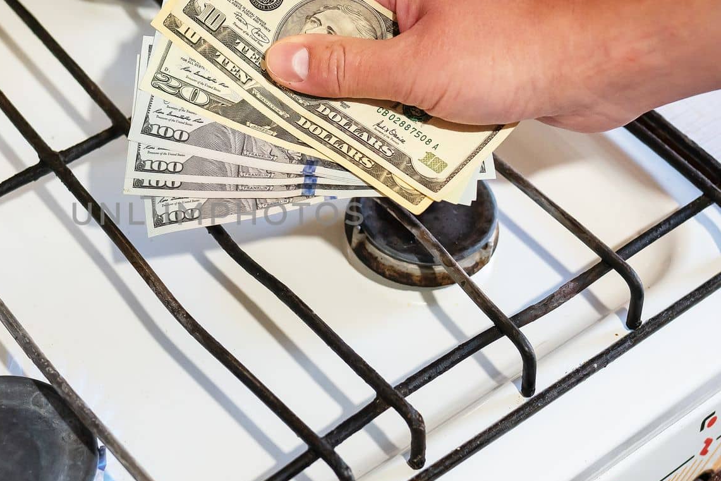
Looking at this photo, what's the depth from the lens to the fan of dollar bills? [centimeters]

72.8 centimeters

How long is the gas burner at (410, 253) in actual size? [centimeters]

7.1 centimeters

